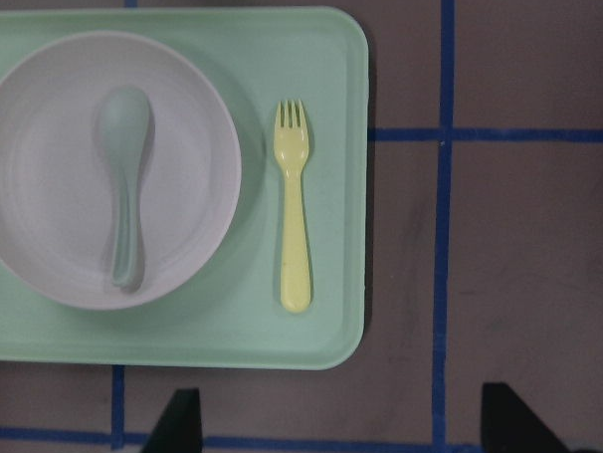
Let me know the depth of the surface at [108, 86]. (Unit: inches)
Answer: 13.5 in
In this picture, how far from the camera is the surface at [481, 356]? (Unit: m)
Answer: 0.337 m
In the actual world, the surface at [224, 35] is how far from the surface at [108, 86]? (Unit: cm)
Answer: 9.4 cm
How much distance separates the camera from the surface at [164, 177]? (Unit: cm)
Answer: 34.3 cm
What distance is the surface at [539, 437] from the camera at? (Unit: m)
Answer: 0.112 m
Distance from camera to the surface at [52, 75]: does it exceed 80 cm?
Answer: no
